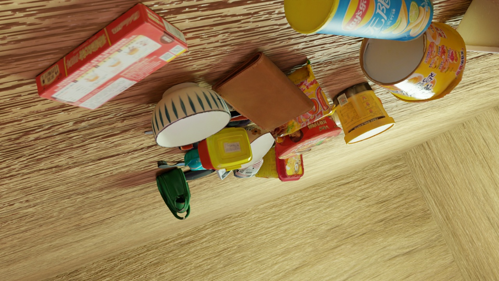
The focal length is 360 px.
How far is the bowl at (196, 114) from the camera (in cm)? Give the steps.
Opposite edges: (151, 115), (230, 114)
Real size: about 11.7 cm
Apparent size = sqrt((230 - 151)^2 + (115 - 114)^2) = 79 px
Depth = focal length * real size / apparent size = 360 * 11.7 / 79 = 53.3 cm
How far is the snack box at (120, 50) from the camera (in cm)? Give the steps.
Opposite edges: (48, 98), (166, 20)
Real size: about 15.5 cm
Apparent size = sqrt((166 - 48)^2 + (98 - 20)^2) = 141 px
Depth = focal length * real size / apparent size = 360 * 15.5 / 141 = 39.6 cm
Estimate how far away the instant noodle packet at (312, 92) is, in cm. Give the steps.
Opposite edges: (271, 132), (329, 103)
Real size: about 11.3 cm
Apparent size = sqrt((329 - 271)^2 + (132 - 103)^2) = 65 px
Depth = focal length * real size / apparent size = 360 * 11.3 / 65 = 62.6 cm
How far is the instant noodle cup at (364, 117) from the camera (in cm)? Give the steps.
Opposite edges: (350, 86), (372, 137)
Real size: about 13.0 cm
Apparent size = sqrt((372 - 350)^2 + (137 - 86)^2) = 56 px
Depth = focal length * real size / apparent size = 360 * 13.0 / 56 = 83.6 cm
